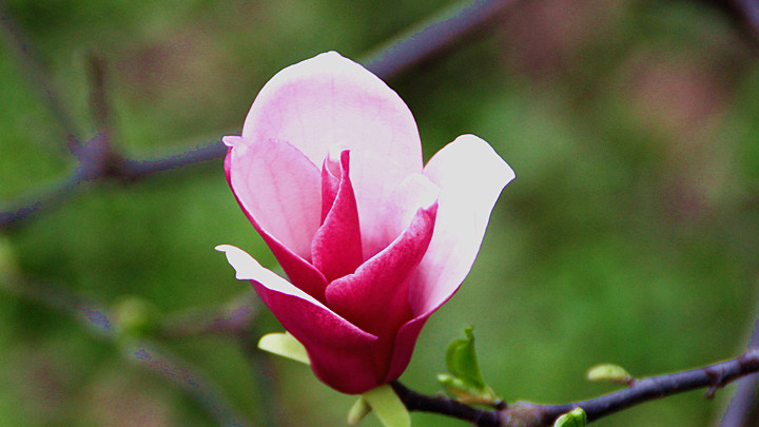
**the green leaf sprout near branch @ (466, 373), width
Report lengths in mm. Just the number.**
11

**the magnolia flower, width
Report lengths in mm. Just the number.**
73

